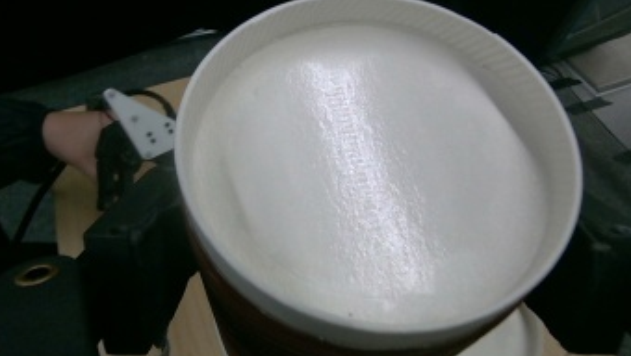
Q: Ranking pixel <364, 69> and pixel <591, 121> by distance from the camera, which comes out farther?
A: pixel <591, 121>
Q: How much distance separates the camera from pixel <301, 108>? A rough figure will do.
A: approximately 3 inches
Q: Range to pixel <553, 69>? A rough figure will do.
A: approximately 68 inches
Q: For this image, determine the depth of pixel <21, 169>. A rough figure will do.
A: approximately 18 inches
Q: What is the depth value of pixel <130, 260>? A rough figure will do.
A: approximately 3 inches
